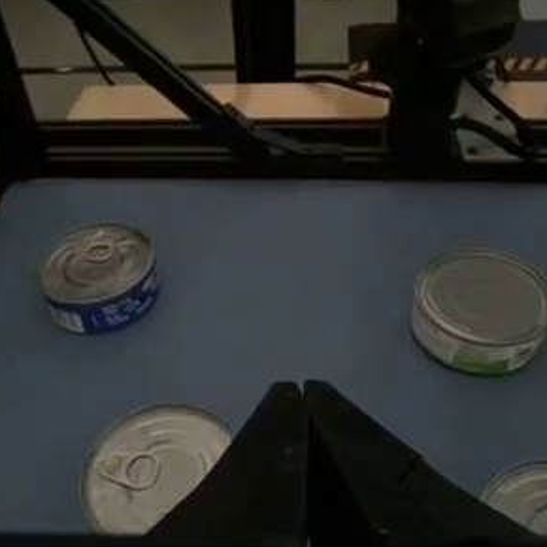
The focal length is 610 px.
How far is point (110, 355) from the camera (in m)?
0.413
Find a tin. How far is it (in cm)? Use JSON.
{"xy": [100, 280], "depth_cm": 42.3}
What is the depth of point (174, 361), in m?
0.406
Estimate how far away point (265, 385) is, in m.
0.387
